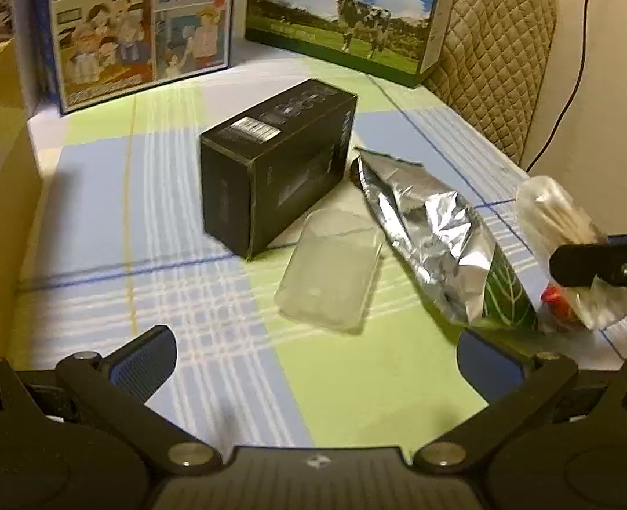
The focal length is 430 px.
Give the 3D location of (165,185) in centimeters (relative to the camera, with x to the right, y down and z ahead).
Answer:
(-12.0, -5.5, 33.2)

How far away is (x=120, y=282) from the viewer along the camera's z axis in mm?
259

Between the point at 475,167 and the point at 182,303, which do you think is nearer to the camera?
the point at 182,303

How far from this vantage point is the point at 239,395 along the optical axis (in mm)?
218

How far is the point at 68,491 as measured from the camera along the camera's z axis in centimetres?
4.8

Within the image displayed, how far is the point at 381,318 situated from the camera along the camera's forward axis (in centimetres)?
26.5

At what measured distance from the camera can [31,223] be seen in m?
0.277

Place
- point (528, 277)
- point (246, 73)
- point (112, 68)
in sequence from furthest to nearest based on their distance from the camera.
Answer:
1. point (246, 73)
2. point (112, 68)
3. point (528, 277)

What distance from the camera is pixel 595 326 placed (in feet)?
0.547

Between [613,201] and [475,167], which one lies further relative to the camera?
[613,201]

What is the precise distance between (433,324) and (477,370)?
148 mm

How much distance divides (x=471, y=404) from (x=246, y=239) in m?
0.170

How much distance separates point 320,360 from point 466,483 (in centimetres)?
18.7

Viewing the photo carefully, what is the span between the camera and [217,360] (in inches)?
9.09

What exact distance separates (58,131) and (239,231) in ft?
0.845

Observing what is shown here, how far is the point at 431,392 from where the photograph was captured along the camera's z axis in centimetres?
22.9

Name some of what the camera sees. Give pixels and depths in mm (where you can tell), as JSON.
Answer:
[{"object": "black box", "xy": [277, 165], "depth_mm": 256}, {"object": "checked tablecloth", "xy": [109, 229], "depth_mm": 290}, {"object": "clear plastic container", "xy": [330, 270]}, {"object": "quilted chair", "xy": [498, 49], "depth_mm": 729}, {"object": "red toy", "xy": [558, 301]}, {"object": "silver foil bag", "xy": [434, 229], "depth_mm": 282}]

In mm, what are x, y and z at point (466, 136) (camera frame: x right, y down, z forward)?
(173, -132, 453)
